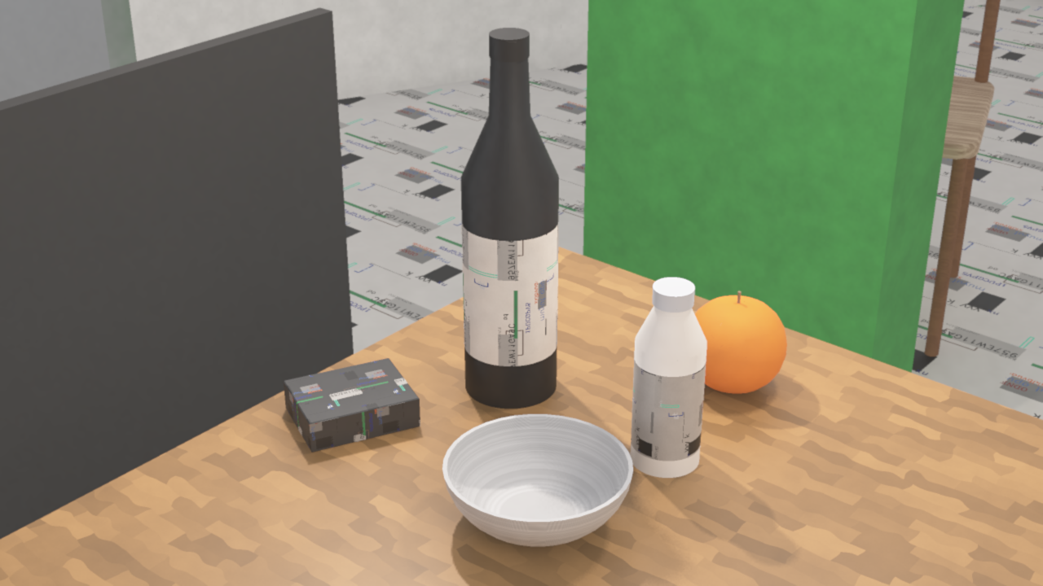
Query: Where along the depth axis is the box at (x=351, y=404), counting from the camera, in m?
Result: Around 1.13 m
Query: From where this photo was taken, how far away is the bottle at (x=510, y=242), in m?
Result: Around 1.10 m
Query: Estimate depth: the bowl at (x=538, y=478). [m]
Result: Around 1.07 m
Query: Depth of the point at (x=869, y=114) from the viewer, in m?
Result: Around 2.18 m
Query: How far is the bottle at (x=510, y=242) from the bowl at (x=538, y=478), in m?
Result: Around 0.18 m
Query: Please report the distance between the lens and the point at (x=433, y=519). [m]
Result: Around 1.04 m
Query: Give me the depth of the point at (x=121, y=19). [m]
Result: Around 2.13 m
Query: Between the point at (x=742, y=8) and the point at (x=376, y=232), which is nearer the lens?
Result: The point at (x=742, y=8)
